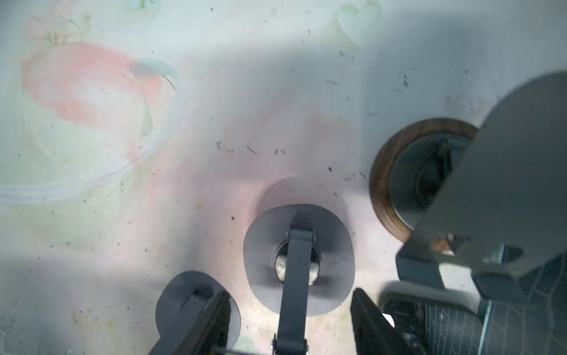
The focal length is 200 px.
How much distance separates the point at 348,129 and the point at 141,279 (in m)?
0.238

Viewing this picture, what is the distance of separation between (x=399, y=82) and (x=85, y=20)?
11.74 inches

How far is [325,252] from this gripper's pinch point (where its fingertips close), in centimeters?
6.1

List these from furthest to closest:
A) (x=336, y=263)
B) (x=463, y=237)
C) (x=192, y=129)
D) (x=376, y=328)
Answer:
1. (x=192, y=129)
2. (x=336, y=263)
3. (x=463, y=237)
4. (x=376, y=328)

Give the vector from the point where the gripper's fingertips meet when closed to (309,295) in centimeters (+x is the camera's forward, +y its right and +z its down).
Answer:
(5.8, 1.7, 2.8)

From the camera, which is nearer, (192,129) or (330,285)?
(330,285)

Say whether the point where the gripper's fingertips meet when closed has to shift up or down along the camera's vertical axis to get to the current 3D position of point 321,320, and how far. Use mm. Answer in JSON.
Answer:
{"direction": "down", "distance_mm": 59}

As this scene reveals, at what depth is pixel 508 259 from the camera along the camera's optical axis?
4.21 inches

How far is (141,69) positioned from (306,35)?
158mm

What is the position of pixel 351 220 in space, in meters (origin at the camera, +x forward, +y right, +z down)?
(0.166, 0.053, 0.028)

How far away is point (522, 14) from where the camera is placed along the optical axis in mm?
144

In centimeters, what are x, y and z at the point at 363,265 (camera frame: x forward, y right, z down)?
(16.6, 6.2, 6.3)

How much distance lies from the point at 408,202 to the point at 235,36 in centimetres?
19.3

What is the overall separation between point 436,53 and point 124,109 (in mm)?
277

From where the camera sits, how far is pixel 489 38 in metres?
0.148

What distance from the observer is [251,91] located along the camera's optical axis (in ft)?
0.576

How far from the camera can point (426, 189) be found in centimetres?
14.5

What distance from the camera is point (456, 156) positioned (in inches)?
4.99

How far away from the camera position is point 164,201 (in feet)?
0.629

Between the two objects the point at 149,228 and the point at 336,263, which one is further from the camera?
the point at 149,228

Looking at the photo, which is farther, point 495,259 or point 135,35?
point 135,35

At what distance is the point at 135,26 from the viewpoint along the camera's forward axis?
18.9cm

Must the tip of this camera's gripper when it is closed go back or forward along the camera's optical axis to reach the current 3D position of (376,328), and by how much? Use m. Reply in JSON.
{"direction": "back", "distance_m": 0.026}

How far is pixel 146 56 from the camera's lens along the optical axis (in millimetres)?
189

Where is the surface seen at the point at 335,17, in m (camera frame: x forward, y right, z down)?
(0.163, 0.038, -0.128)

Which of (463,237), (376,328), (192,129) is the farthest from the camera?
(192,129)

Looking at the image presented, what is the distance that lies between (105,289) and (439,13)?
0.380 meters
